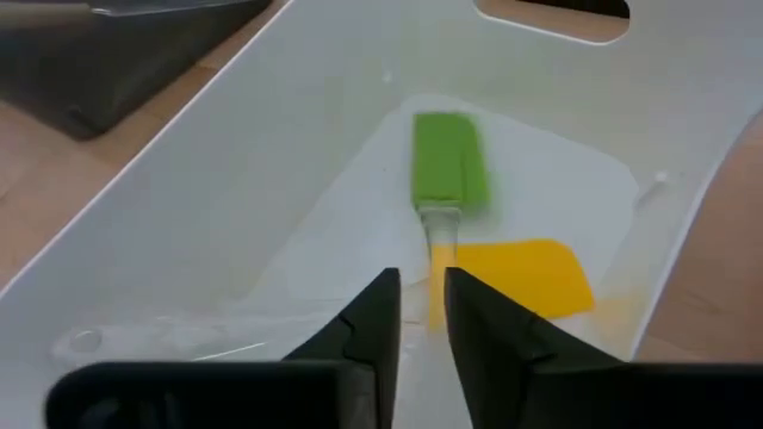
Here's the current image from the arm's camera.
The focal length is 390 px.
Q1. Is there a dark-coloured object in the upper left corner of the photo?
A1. Yes, there is.

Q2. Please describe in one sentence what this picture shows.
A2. A black gripper is positioned over a white bin containing a utensil with a green head and another with a yellow-orange head, with a wood-toned surface visible around the bin.

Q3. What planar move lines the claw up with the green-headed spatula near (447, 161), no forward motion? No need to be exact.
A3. 0.02 m to the right and 0.02 m up

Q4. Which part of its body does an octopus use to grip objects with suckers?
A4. Its arms

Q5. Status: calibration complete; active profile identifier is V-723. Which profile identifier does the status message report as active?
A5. The active profile identifier is V-723.

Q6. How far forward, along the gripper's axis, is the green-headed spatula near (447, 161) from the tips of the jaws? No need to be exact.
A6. 0.07 m

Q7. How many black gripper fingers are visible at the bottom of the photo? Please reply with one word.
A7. Two

